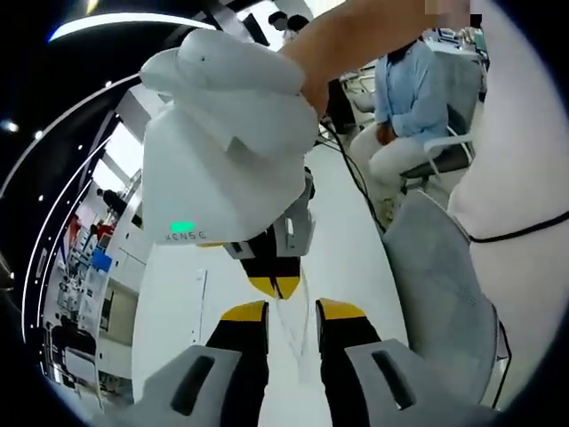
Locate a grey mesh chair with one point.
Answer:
(444,285)

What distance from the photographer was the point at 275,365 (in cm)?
33.6

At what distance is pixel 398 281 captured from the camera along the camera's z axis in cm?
35.2

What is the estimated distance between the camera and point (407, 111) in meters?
0.672

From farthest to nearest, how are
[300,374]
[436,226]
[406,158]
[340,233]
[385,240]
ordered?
[406,158], [340,233], [385,240], [300,374], [436,226]

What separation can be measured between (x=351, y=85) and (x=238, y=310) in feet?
11.694

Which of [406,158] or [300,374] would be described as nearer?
[300,374]

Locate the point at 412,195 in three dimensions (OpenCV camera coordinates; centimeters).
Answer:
(23.7, -3.5, 30.5)

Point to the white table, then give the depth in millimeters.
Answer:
[355, 240], 448 millimeters

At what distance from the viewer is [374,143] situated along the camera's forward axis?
926 mm

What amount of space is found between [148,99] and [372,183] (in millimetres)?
4549

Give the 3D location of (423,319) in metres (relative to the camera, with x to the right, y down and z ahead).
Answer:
(0.262, 0.208, 0.254)

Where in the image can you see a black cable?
(351,173)

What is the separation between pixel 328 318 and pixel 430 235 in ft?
0.993

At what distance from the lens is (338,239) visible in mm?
472

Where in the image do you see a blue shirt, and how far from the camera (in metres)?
(404, 80), 0.557 metres

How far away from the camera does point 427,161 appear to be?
707mm

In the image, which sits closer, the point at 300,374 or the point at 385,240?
the point at 300,374

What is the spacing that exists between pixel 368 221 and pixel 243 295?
0.401 metres

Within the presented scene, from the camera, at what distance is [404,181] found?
0.938 metres

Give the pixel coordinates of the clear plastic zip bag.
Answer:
(292, 334)

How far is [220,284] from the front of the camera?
1.808 ft
